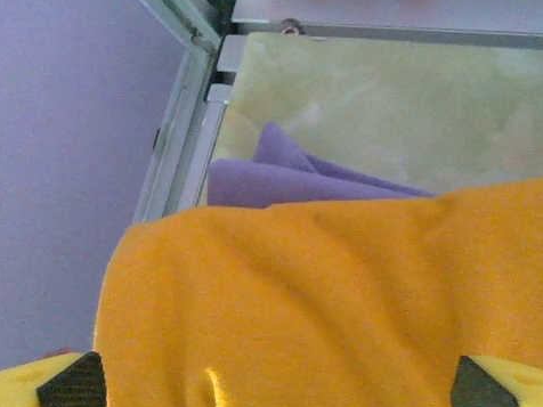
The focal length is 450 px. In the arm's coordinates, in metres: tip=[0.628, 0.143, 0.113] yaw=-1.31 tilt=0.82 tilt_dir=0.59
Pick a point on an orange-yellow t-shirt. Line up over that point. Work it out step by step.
Orange-yellow t-shirt: pixel (363, 278)
Where the gripper would land: (315, 344)
Gap right in the picture ~ 0.013 m
Gap up in the picture ~ 0.019 m
Picture right, in the arm's axes = (cos(yaw), sin(yaw)) = (cos(-1.31), sin(-1.31)) = (0.258, -0.966)
Picture up, in the arm's axes = (-sin(yaw), cos(yaw)) = (0.966, 0.258)
Move = gap right * picture right + gap up * picture up = 0.013 * (0.258, -0.966) + 0.019 * (0.966, 0.258) = (0.022, -0.008) m
New position = tip + move = (0.628, 0.143) + (0.022, -0.008) = (0.650, 0.135) m
Length of the move = sqrt(0.022**2 + (-0.008)**2) = 0.023 m
Lined up already (within 0.02 m)? 0.023 >= 0.02, so no
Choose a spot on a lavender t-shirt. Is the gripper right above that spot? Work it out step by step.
Lavender t-shirt: pixel (272, 176)
Where the gripper would land: (315, 344)
Gap right in the picture ~ -0.023 m
Gap up in the picture ~ 0.061 m
Picture right, in the arm's axes = (cos(yaw), sin(yaw)) = (cos(-1.31), sin(-1.31)) = (0.258, -0.966)
Picture up, in the arm's axes = (-sin(yaw), cos(yaw)) = (0.966, 0.258)
Move = gap right * picture right + gap up * picture up = -0.023 * (0.258, -0.966) + 0.061 * (0.966, 0.258) = (0.053, 0.038) m
New position = tip + move = (0.628, 0.143) + (0.053, 0.038) = (0.681, 0.181) m
Length of the move = sqrt(0.053**2 + 0.038**2) = 0.065 m
Lined up (within 0.02 m)? 0.065 >= 0.02, so no
